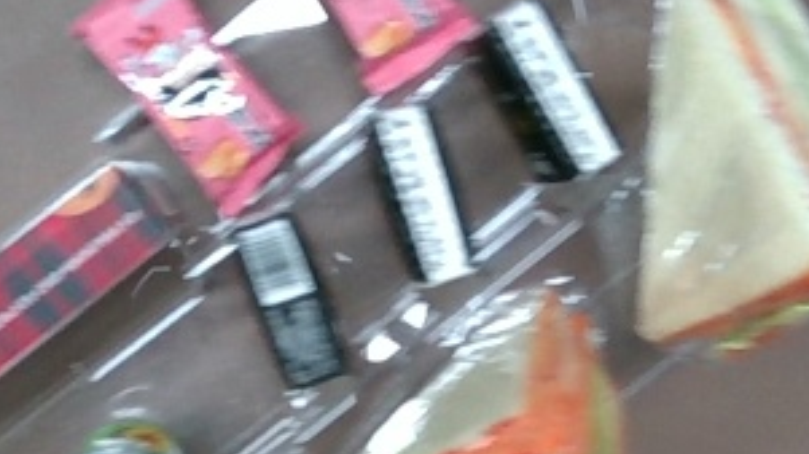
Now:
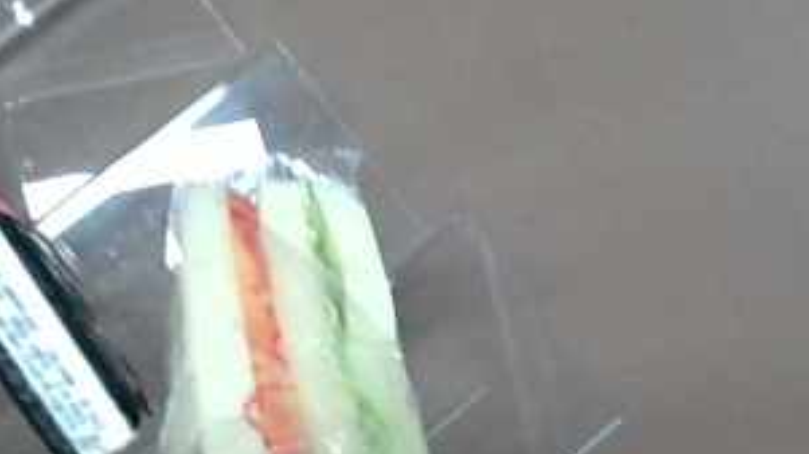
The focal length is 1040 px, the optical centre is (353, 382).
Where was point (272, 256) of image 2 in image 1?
[749, 24]
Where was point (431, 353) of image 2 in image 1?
hidden
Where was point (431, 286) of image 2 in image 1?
hidden
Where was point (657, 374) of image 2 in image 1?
out of view
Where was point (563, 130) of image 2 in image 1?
out of view
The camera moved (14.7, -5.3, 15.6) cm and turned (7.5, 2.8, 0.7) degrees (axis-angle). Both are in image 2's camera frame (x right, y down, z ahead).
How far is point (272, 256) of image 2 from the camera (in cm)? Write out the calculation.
Match in image 1: (749, 24)
Lens distortion: small
With the camera's turn undone = (749, 24) rotated by (-7.5, -2.8, -0.7) degrees = (676, 171)
Shift in x = 676 - 272 = 404 px
Pixels from centre = 676 - 353 = 323 px
Depth = (focal length * move right - pixels from centre * move ahead) / shift = (1040 * 14.7 - 323 * 15.6) / 404 = (15288 - 5038.8) / 404 = 10249.2 / 404 = 25.4 cm
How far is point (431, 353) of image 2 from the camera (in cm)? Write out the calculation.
Match in image 1: hidden, so can't triangulate
Estimated depth ≈ 44.0 cm
